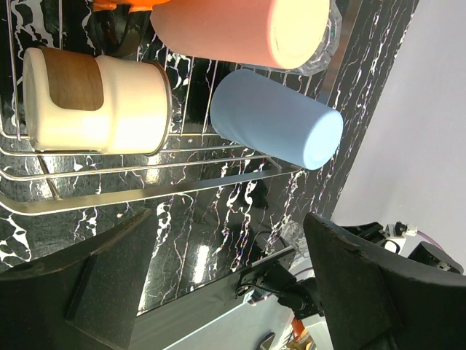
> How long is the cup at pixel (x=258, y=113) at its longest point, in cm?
I'd say 14.5 cm.
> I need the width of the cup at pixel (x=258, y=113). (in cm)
Just about 6.8 cm.
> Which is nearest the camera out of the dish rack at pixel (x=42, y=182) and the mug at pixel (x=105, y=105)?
The closer one is the mug.
